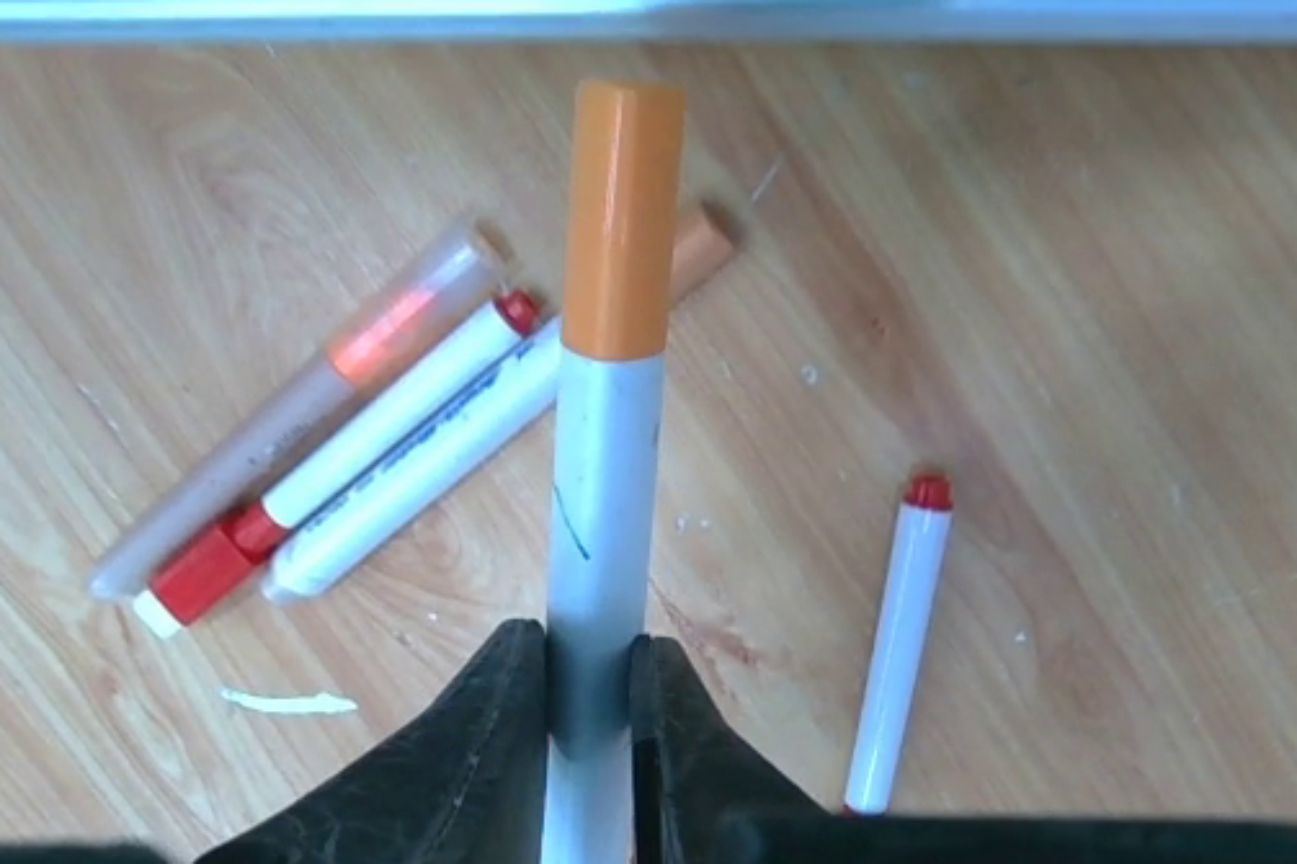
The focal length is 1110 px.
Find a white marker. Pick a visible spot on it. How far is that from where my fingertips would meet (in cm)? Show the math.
Where the fingertips would meet: at (589, 651), depth: about 14.9 cm
White marker: at (625, 163), depth: about 12.0 cm
Ahead = object depth - fingertip depth = 12.0 - 14.9 = -2.9 cm
Right of the fingertips: about 0.5 cm
Down from the fingertips: about -5.6 cm
Total distance = sqrt(ahead^2 + right^2 + down^2) = sqrt((-2.9)^2 + 0.5^2 + (-5.6)^2) = 6.3 cm
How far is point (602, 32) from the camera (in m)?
0.143
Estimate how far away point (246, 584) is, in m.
0.249
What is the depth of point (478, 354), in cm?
21.8
